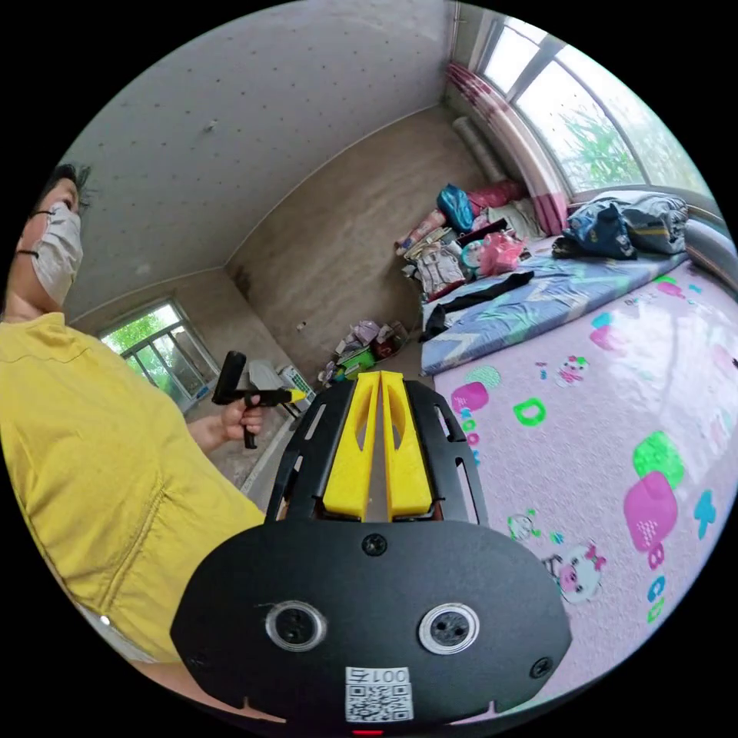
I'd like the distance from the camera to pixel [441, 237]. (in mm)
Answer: Roughly 2206 millimeters.
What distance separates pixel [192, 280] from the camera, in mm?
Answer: Pixel [192, 280] sits about 2480 millimeters away.
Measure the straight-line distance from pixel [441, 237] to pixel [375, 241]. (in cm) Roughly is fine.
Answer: Close to 101 centimeters.
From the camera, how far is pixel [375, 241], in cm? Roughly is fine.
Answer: It's roughly 278 centimeters from the lens.
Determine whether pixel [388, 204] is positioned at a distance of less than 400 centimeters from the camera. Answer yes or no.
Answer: Yes.
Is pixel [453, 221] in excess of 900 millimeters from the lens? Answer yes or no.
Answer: Yes.
